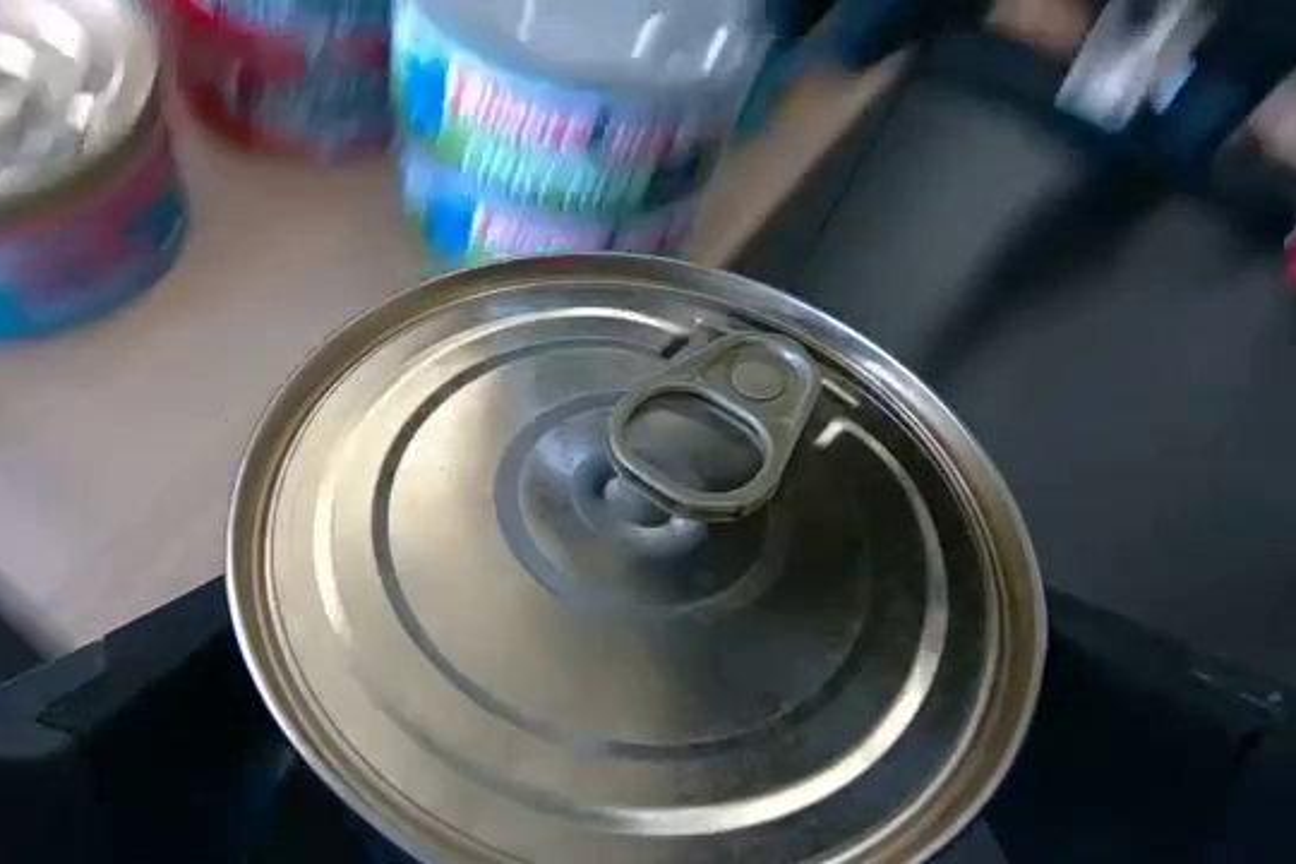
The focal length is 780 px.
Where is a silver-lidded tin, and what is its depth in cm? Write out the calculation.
Position in the image: (634, 584)
Opposite edges: (229, 559), (1033, 559)
Span in pixels = 1033 - 229 = 804 px
Actual span ≈ 8.1 cm
Distance from the camera = focal length × actual span / span in pixels = 780 × 8.1 / 804 = 7.9 cm
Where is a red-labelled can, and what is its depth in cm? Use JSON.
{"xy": [286, 87], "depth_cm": 18.7}
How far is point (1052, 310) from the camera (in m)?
0.45
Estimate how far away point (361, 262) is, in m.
0.20
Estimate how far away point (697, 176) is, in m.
0.17
